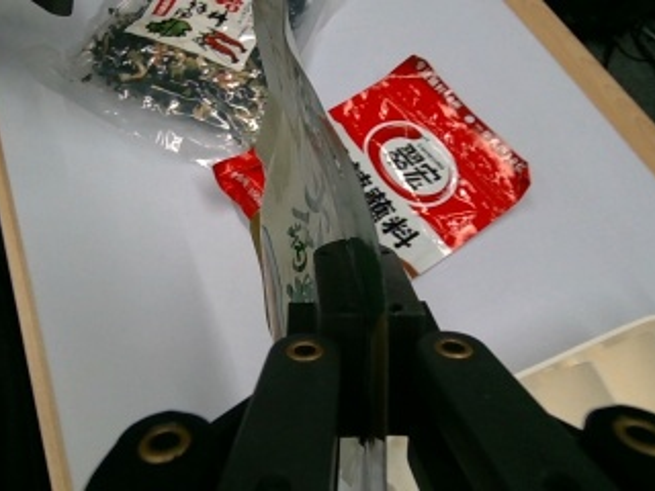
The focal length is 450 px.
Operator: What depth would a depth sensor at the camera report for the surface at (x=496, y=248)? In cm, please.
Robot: 34.9 cm
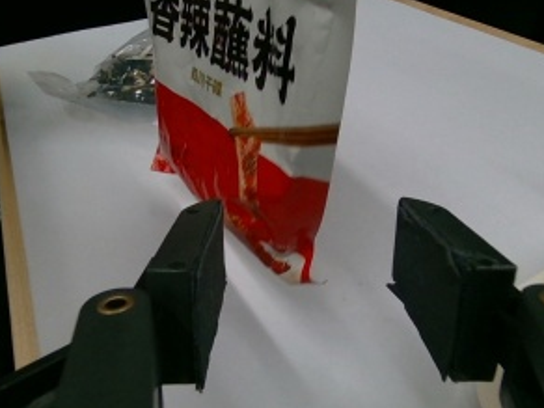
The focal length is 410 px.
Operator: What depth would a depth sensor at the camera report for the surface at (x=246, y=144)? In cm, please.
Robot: 16.6 cm
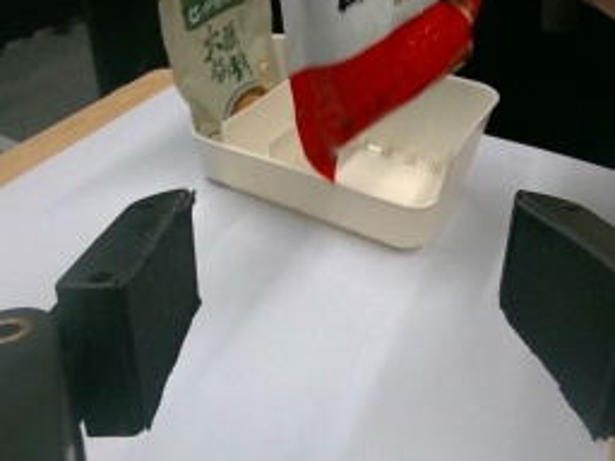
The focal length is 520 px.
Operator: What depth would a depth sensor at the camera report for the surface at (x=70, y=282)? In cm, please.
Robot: 6.8 cm
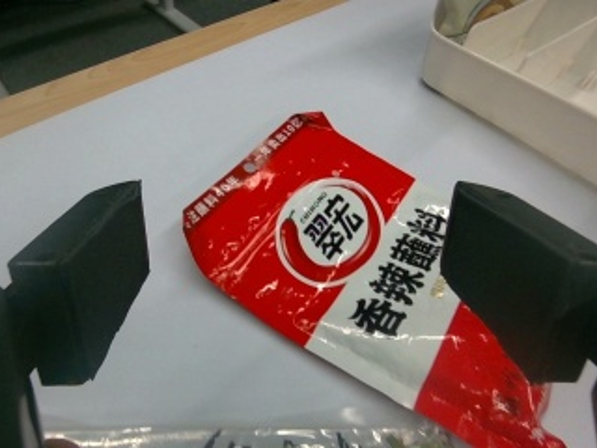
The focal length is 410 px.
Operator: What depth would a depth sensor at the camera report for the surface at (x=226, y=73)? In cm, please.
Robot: 35.8 cm
